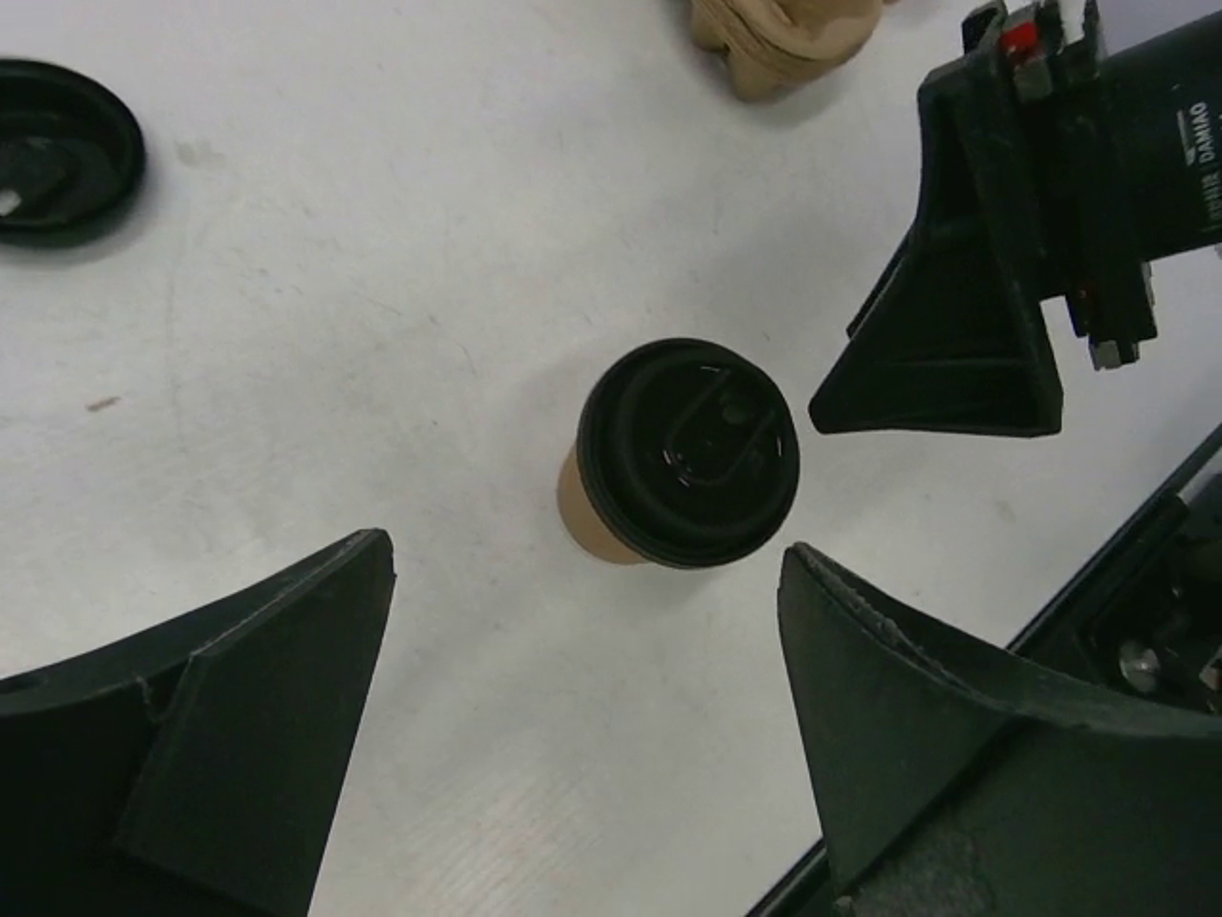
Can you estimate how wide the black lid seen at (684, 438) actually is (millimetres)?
Probably around 82 mm.
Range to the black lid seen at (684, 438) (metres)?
About 0.27 m.
